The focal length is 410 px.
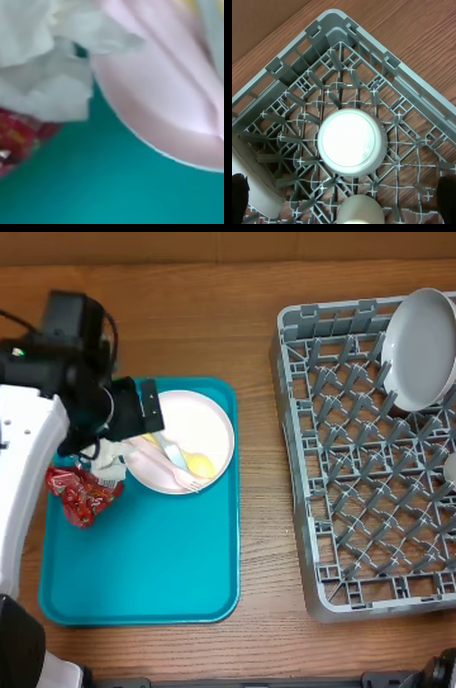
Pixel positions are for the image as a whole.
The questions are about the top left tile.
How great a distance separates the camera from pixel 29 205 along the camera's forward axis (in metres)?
0.274

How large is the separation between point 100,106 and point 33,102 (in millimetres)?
56

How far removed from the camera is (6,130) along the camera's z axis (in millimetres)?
232

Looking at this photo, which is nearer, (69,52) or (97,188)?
(69,52)

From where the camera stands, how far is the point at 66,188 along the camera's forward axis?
0.271m

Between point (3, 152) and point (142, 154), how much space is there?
0.084 meters

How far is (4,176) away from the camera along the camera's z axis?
26.7 cm

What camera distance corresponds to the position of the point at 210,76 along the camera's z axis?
0.233 m

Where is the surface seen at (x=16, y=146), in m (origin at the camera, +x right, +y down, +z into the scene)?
(-0.050, 0.018, 0.235)

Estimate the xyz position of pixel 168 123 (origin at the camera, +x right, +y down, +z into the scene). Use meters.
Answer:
(0.035, 0.007, 0.247)

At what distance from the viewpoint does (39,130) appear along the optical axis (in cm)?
23.8

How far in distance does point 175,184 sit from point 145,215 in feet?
0.098

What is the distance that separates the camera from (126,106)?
23.7 centimetres

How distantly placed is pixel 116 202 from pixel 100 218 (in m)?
0.016

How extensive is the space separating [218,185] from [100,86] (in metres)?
0.114

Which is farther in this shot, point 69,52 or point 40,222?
point 40,222

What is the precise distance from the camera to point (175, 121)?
24.7cm

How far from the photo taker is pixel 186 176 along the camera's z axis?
0.897 ft

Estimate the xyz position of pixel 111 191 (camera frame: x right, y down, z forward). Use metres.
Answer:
(0.001, 0.052, 0.274)

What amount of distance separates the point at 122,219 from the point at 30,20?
15.1cm
